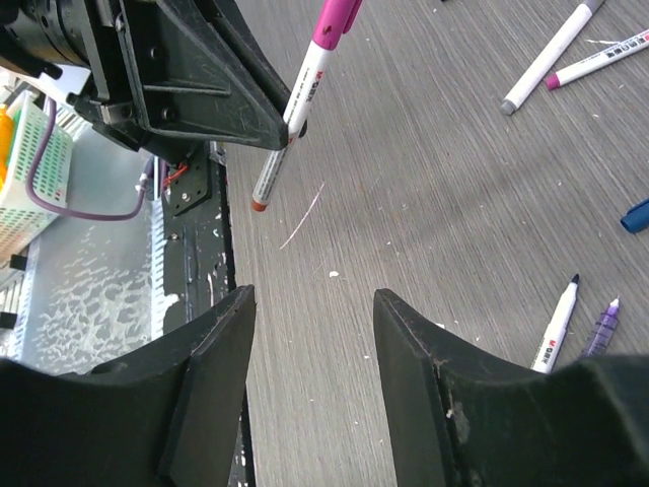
the blue cap seen at (634, 222) lateral side:
right
the blue cap seen at (634, 222) depth:
0.237 metres
